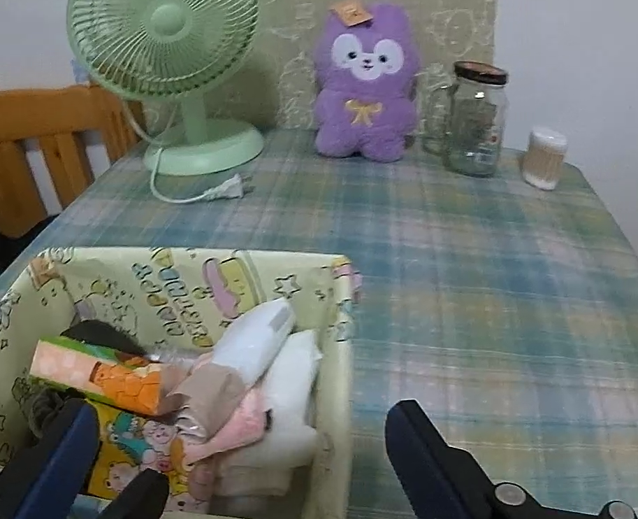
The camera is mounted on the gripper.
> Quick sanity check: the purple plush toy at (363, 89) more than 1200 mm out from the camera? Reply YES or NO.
NO
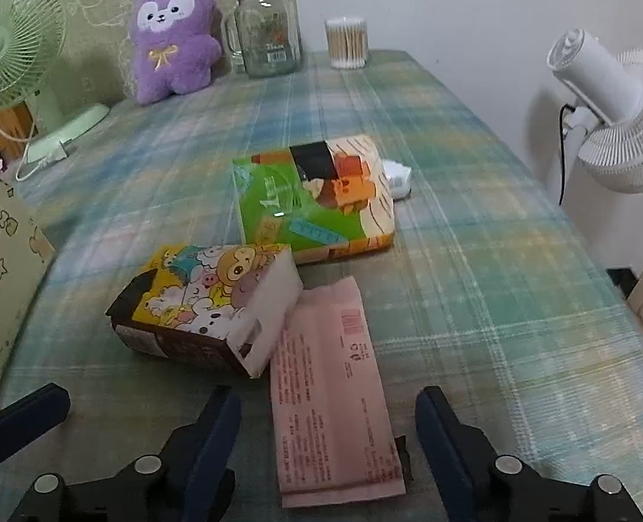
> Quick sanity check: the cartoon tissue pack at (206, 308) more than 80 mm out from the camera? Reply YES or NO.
YES
